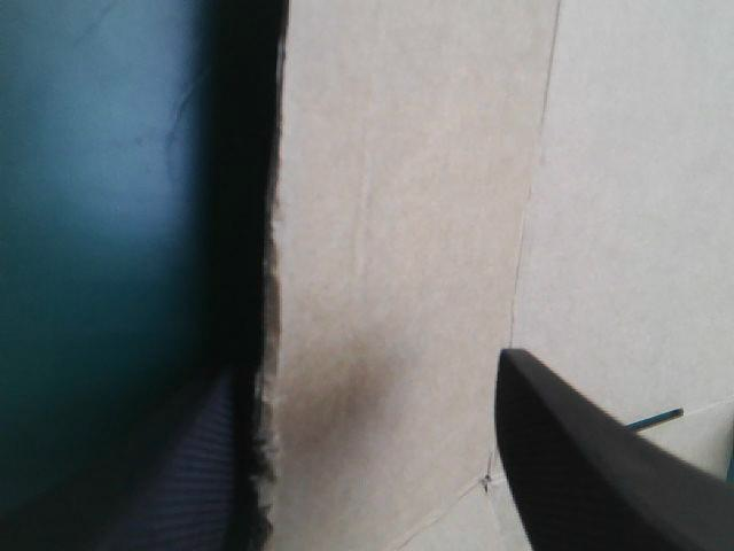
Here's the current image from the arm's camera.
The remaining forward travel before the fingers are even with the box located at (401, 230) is 0.025 meters.
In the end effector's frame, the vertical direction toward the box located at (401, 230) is up.
